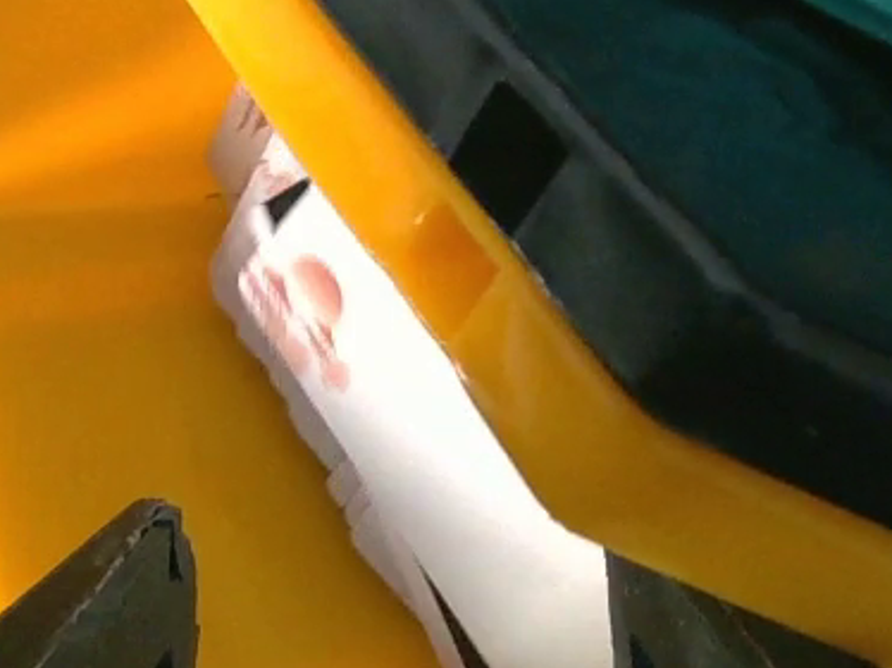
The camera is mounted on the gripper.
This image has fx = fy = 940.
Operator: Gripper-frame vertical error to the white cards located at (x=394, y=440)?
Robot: down by 1.1in
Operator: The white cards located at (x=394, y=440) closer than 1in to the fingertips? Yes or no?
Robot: no
